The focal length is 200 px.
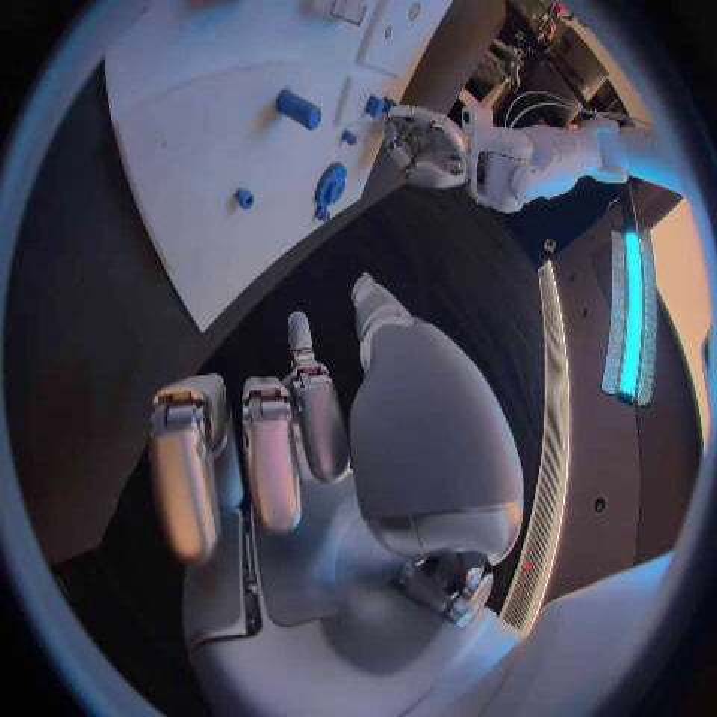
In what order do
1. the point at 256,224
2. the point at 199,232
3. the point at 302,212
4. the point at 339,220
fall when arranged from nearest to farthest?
the point at 199,232, the point at 256,224, the point at 302,212, the point at 339,220

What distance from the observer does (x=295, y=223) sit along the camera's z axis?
10.34 inches

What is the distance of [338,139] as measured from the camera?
0.203m

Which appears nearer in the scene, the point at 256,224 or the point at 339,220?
the point at 256,224

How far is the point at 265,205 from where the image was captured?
186 mm

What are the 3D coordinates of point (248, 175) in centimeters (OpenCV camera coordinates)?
(-9.6, -13.5, 14.0)

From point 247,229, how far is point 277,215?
0.155ft

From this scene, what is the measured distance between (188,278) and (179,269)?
0.056 ft

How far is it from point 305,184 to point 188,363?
255 mm

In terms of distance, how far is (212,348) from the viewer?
0.269 m

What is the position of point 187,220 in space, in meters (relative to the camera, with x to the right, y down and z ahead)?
(-0.133, -0.089, 0.113)

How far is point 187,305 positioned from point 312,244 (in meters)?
0.266

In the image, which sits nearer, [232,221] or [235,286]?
[232,221]

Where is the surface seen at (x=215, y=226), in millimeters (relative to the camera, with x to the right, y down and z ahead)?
(-128, -98, 145)

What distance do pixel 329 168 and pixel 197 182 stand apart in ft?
0.622

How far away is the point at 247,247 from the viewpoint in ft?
0.674

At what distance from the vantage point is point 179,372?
0.216 metres

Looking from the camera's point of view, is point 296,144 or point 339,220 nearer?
point 296,144

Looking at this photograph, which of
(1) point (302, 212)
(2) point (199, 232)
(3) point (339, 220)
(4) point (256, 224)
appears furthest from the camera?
(3) point (339, 220)

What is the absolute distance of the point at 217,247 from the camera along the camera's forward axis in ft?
0.533

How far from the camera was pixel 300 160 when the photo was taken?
18.2cm

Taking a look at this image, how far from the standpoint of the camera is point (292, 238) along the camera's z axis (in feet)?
0.926
